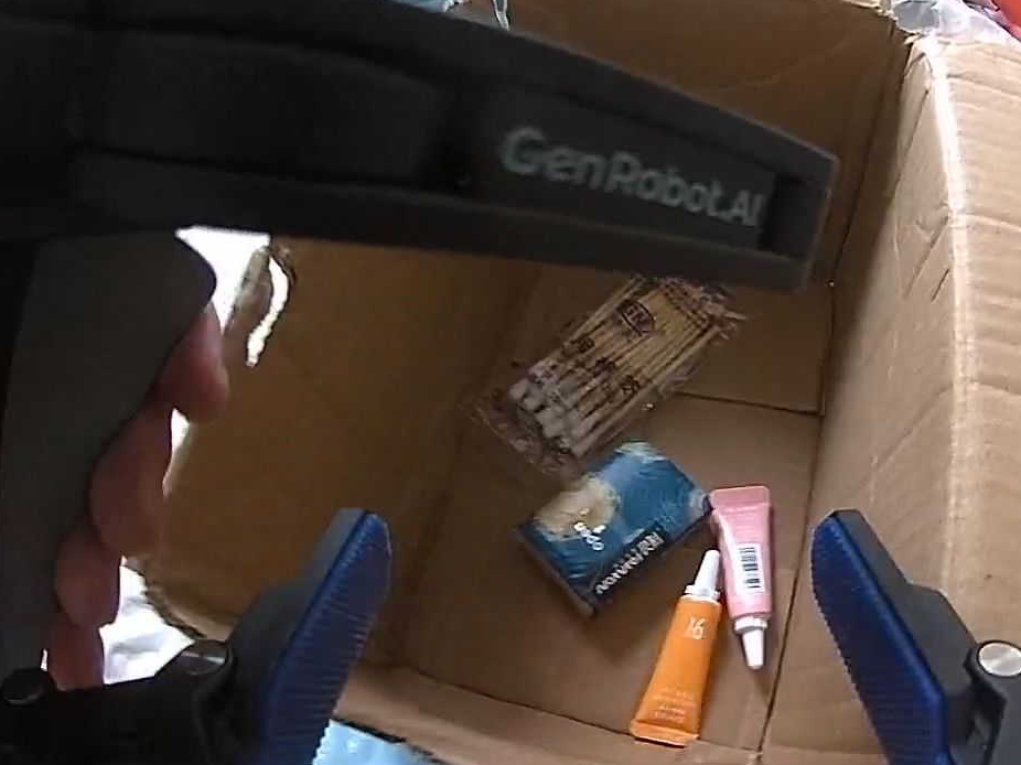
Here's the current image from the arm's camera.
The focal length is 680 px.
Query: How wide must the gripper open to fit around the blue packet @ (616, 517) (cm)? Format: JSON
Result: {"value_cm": 4.2}
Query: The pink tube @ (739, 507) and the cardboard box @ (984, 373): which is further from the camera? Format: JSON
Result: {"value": "pink tube"}
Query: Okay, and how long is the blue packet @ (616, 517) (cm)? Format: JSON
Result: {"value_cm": 6.5}
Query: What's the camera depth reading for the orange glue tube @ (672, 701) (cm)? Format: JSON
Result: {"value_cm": 22.5}
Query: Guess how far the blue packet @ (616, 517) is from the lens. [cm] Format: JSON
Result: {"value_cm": 25.1}
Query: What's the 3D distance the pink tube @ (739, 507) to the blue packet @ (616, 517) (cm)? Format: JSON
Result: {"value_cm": 5.4}
